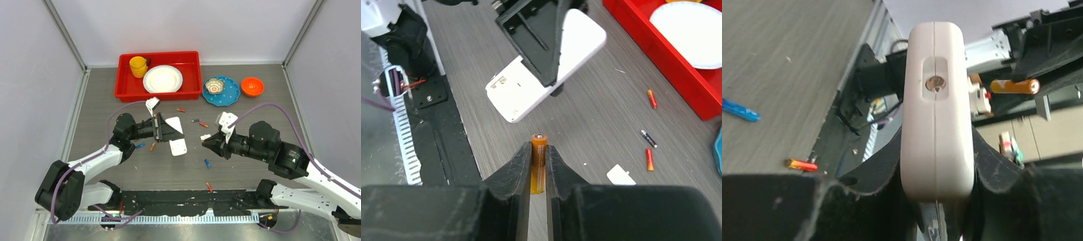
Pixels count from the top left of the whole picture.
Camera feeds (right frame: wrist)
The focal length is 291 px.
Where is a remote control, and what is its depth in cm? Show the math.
Pixel: (936, 122)
Opposite edges: (903, 111), (970, 111)
Size in pixels = 970 − 903 = 67 px
Real size ≈ 1.8 cm
Distance = focal length × real size ÷ size in pixels = 291 × 1.8 ÷ 67 = 7.8 cm
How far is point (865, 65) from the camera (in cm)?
56.8
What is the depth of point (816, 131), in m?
0.40
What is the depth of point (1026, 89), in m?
0.21
